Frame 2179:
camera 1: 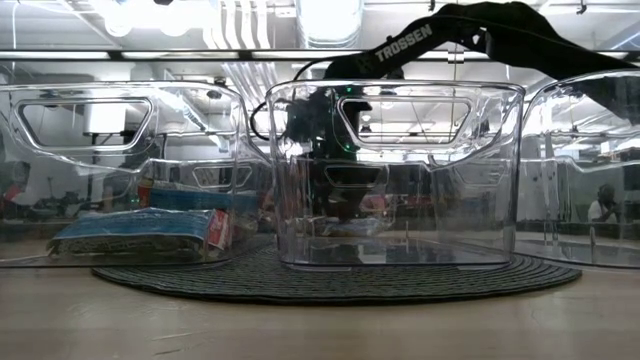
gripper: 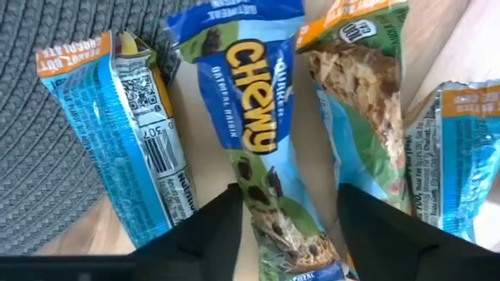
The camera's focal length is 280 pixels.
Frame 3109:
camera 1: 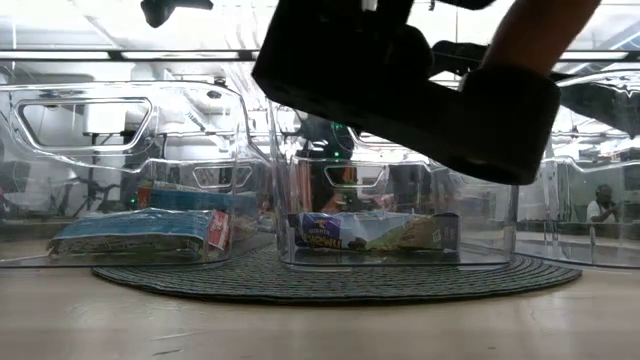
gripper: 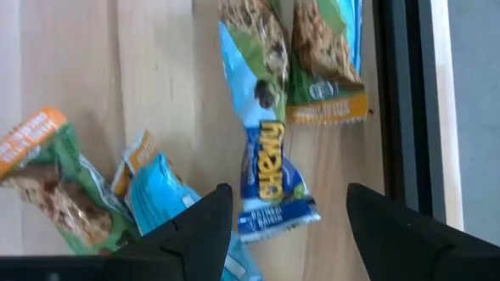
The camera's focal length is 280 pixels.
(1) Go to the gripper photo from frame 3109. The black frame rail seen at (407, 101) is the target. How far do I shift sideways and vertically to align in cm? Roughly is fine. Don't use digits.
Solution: Six centimetres right, then three centimetres up.
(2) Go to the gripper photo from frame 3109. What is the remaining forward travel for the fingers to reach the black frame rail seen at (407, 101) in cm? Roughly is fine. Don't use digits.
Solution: Four centimetres.
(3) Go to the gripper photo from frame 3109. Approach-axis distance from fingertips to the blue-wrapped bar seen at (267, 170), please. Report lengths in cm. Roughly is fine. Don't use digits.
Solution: One centimetre.
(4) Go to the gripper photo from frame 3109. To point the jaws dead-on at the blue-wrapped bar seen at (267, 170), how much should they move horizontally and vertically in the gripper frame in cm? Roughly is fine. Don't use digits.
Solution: One centimetre left, then one centimetre up.
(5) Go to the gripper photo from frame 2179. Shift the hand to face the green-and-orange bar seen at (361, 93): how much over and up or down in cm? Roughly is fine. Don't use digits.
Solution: Two centimetres right, then four centimetres up.
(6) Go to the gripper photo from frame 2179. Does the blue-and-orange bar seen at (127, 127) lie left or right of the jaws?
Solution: Left.
